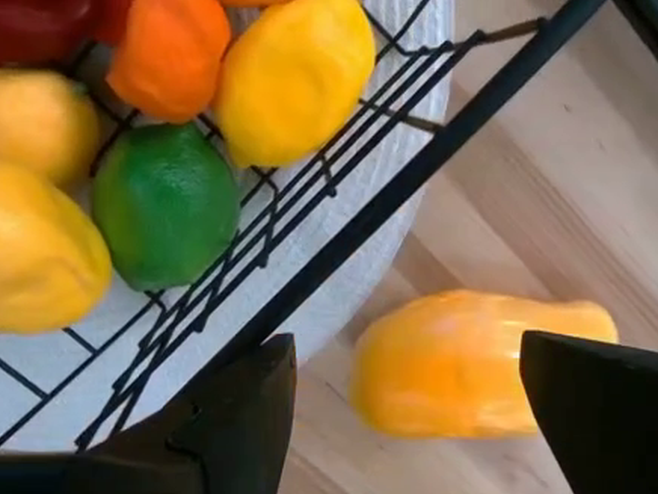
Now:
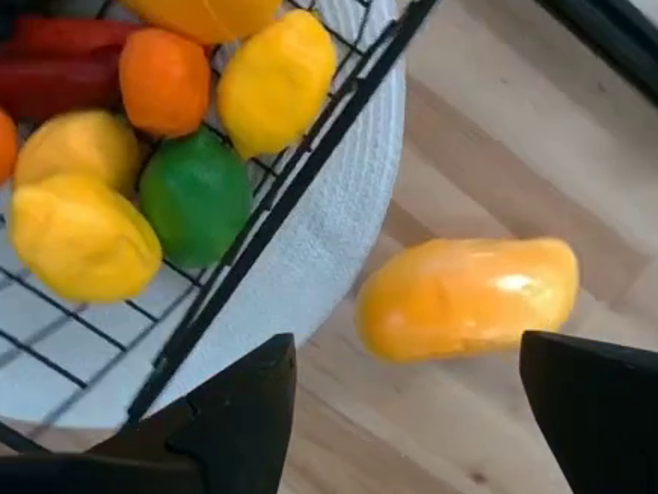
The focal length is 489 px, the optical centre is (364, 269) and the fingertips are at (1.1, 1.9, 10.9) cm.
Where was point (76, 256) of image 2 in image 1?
out of view
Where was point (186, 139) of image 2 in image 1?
[164, 132]
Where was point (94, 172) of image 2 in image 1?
[28, 160]
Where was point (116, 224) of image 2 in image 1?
[48, 240]
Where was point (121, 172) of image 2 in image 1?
[68, 162]
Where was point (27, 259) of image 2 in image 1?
out of view
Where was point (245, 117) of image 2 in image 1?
[246, 114]
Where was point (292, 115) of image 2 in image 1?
[310, 127]
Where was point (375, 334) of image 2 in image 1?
[370, 394]
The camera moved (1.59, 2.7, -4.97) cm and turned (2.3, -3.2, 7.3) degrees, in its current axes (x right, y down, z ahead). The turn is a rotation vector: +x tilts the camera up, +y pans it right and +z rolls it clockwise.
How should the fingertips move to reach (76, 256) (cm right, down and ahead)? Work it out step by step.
Same point in image 1: out of view, so can't triangulate
Estimated depth ≈ 19.0 cm
Right of the camera = (x − centre x) × depth / focal length = (76 − 364) × 19.0 / 489 = -11.2 cm
Down from the camera = (y − centre y) × depth / focal length = (256 − 269) × 19.0 / 489 = -0.5 cm
From the fingertips = (right, down, depth) − fingertips = (-11.2, -0.5, 19.0) − (1.1, 1.9, 10.9) = (-12.3, -2.4, 8.1) cm
Is that point where the fingertips would close? no
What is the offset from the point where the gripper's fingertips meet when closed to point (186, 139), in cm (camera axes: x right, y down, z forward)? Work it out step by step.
Same point in image 1: (164, 132)
Lens distortion: small
Without the rotation = (164, 132) rotated by (-2.3, 3.2, -7.3) degrees = (183, 179)
Disparity in y = 179 − 139 = 40 px
Pixels from centre = 179 − 269 = -90 px
Depth = (focal length × move down − pixels from centre × move ahead) / disparity = (489 × 2.7 − (-90) × (-4.97)) / 40 = (1320.3 − 447.3) / 40 = 873 / 40 = 21.8 cm
Right of the camera = (x − centre x) × depth / focal length = (186 − 364) × 21.8 / 489 = -7.9 cm
Down from the camera = (y − centre y) × depth / focal length = (139 − 269) × 21.8 / 489 = -5.8 cm
From the fingertips = (right, down, depth) − fingertips = (-7.9, -5.8, 21.8) − (1.1, 1.9, 10.9) = (-9.0, -7.7, 10.9) cm
Is that point where the fingertips would close? no
